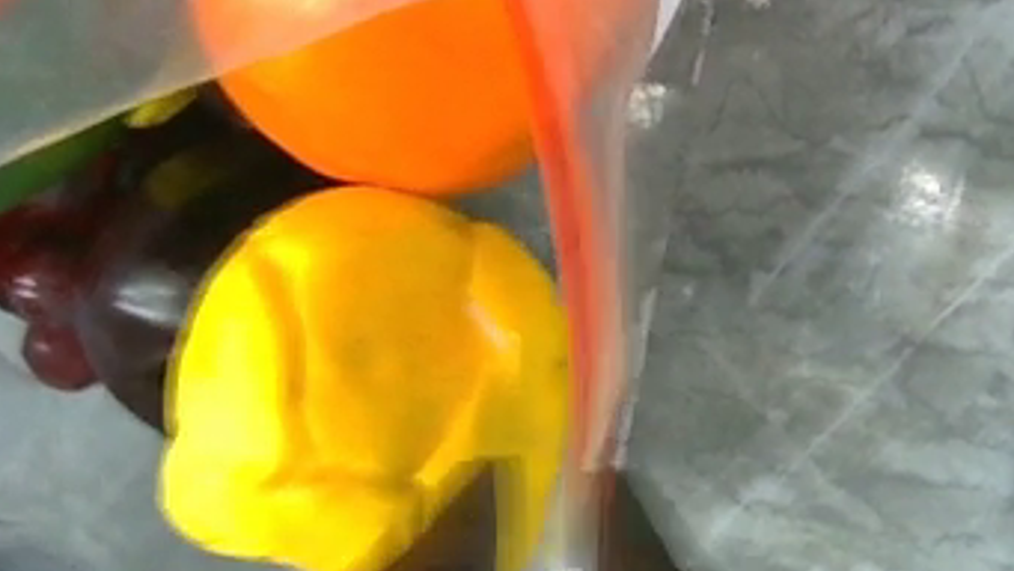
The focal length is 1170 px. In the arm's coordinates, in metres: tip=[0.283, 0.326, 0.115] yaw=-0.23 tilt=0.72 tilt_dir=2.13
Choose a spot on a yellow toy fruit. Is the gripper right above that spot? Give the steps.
Yellow toy fruit: at (373, 346)
Where the gripper would land: (832, 279)
Offset right in the picture ≈ -0.036 m
Offset up in the picture ≈ 0.009 m, after correcting for the viewing angle (in raw pixels, the point is below the landing spot)
Picture right, in the arm's axes = (cos(yaw), sin(yaw)) = (cos(-0.23), sin(-0.23)) = (0.974, -0.228)
Picture up, in the arm's axes = (-sin(yaw), cos(yaw)) = (0.228, 0.974)
Move = offset right · picture right + offset up · picture up = -0.036 · (0.974, -0.228) + 0.009 · (0.228, 0.974) = (-0.033, 0.017) m
New position = tip + move = (0.283, 0.326) + (-0.033, 0.017) = (0.250, 0.343) m
Length of the move = √((-0.033)² + 0.017²) = 0.037 m
Lined up (within 0.02 m)? 0.037 ≥ 0.02, so no
